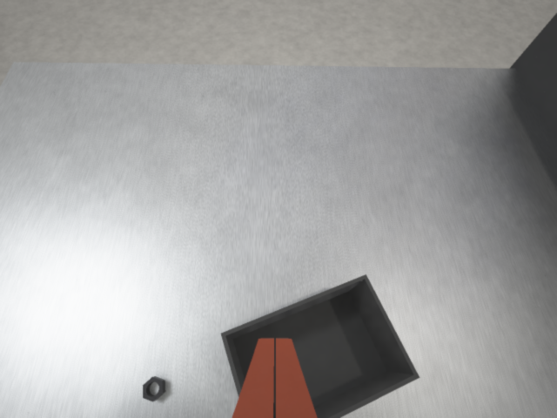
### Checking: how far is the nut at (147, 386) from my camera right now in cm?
29.7 cm

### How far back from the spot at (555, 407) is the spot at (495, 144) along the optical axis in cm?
15.8 cm

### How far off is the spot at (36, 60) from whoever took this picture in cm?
183.3 cm

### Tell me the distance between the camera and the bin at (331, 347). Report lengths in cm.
32.5 cm

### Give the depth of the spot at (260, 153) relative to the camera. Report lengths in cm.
44.2 cm

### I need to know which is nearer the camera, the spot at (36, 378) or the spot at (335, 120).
the spot at (36, 378)

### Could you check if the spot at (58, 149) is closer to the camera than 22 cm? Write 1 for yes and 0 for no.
0

